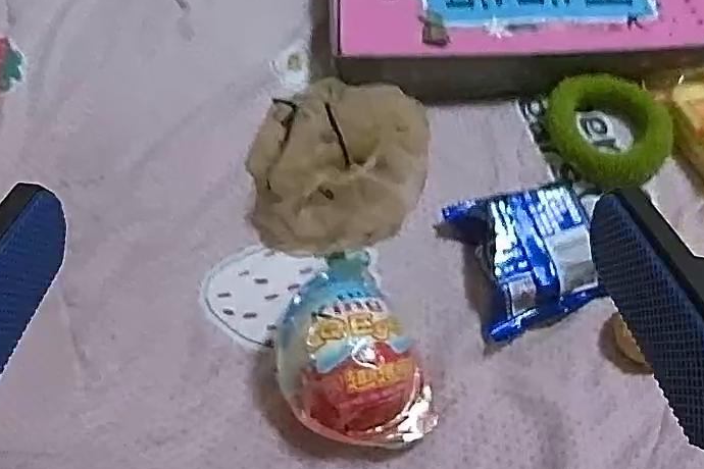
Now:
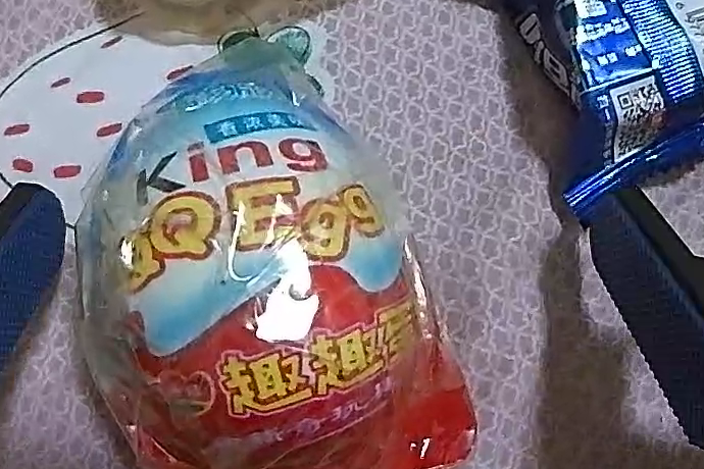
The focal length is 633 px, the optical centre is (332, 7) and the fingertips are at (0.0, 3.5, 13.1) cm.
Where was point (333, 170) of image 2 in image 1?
[385, 312]
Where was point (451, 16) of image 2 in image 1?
[439, 245]
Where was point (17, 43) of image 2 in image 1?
[217, 252]
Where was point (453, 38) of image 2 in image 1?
[439, 255]
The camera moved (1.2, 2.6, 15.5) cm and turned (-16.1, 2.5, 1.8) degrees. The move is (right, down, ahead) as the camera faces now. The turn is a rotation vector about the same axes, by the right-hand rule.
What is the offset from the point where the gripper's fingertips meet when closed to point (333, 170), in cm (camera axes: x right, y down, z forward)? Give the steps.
Match in image 1: (385, 312)
Lens distortion: too large to triangulate
Estimated depth ≈ 8.4 cm
Right of the camera = (x - centre x) · depth / focal length = (333 - 332) · 8.4 / 633 = 0.0 cm
Down from the camera = (y - centre y) · depth / focal length = (170 - 7) · 8.4 / 633 = 2.2 cm
From the fingertips = (right, down, depth) - fingertips = (0.0, 2.2, 8.4) - (0.0, 3.5, 13.1) = (0.0, -1.3, -4.7) cm
Is that point where the fingertips would close? no
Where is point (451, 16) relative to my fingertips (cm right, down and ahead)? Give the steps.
Match in image 1: (439, 245)
Lens distortion: too large to triangulate
Estimated depth ≈ 14.7 cm
Right of the camera = (x - centre x) · depth / focal length = (451 - 332) · 14.7 / 633 = 2.8 cm
Down from the camera = (y - centre y) · depth / focal length = (16 - 7) · 14.7 / 633 = 0.2 cm
From the fingertips = (right, down, depth) - fingertips = (2.8, 0.2, 14.7) - (0.0, 3.5, 13.1) = (2.8, -3.3, 1.6) cm
Is that point where the fingertips would close? no
